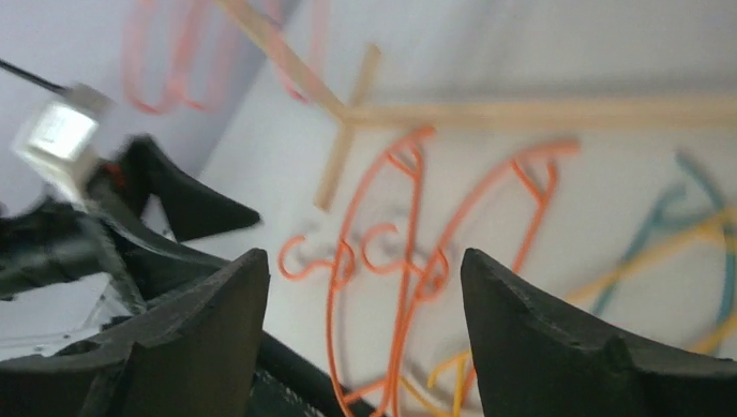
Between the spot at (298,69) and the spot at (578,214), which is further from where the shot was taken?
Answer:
The spot at (298,69)
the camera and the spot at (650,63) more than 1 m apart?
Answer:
No
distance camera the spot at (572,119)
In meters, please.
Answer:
0.515 m
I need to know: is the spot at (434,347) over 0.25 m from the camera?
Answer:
Yes
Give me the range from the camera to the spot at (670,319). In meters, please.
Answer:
0.402 m
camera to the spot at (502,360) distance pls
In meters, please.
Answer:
0.105 m
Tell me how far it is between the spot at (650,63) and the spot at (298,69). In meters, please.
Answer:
0.407 m
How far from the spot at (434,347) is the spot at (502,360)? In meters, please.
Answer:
0.412 m
